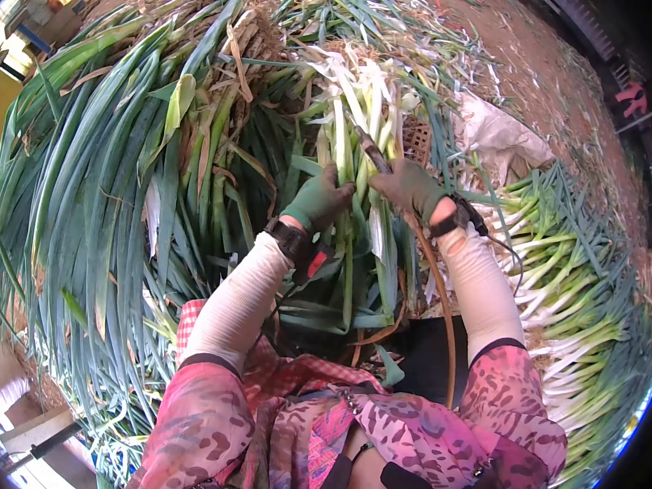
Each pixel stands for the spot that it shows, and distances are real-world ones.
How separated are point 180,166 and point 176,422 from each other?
0.395m

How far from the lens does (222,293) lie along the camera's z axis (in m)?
0.277

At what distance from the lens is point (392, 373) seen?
0.369m

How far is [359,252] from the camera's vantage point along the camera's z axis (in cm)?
44.5

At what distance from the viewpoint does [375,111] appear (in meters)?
0.495

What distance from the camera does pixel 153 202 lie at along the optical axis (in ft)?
1.120

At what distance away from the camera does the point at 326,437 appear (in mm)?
180

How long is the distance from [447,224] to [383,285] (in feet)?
0.470

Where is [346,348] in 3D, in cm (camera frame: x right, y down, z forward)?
(4.7, 22.9, 51.9)

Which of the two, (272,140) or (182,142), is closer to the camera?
(182,142)

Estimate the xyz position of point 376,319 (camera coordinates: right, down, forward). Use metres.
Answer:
(0.086, 0.125, 0.401)

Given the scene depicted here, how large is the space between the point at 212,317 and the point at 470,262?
1.087ft

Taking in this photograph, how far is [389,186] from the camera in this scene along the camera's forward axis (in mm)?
346

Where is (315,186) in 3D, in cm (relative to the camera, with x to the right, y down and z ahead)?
(-1.5, -8.2, 34.8)

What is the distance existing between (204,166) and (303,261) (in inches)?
10.12

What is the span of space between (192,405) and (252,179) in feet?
1.499

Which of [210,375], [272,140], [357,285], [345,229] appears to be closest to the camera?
[210,375]

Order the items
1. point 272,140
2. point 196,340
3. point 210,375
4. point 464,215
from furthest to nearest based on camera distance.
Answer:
point 272,140, point 464,215, point 196,340, point 210,375

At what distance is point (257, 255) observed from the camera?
0.976ft

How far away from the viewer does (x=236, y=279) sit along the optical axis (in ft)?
0.933

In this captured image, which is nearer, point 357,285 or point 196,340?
point 196,340

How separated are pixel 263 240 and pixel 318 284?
0.755ft

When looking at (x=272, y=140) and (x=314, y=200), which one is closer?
(x=314, y=200)
